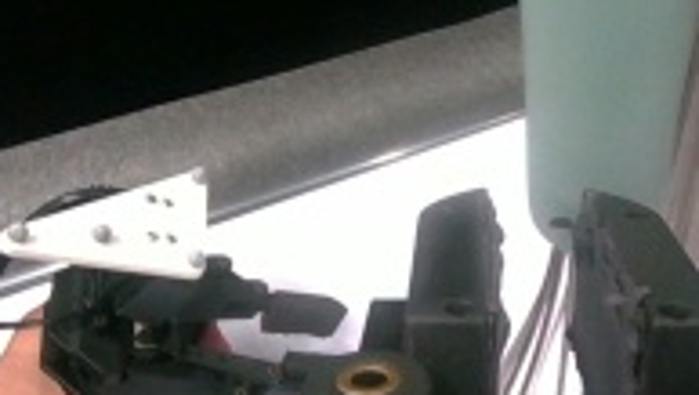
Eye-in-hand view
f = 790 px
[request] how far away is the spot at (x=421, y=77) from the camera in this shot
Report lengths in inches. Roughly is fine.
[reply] around 59 in
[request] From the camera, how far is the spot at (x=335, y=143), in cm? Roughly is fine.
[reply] around 142 cm
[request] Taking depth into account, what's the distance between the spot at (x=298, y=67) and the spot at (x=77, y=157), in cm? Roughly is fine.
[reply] around 44 cm
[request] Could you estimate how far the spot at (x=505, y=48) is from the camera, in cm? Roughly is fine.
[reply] around 155 cm
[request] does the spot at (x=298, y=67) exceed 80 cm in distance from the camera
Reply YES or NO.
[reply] YES
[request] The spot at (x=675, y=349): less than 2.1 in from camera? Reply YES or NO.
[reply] NO
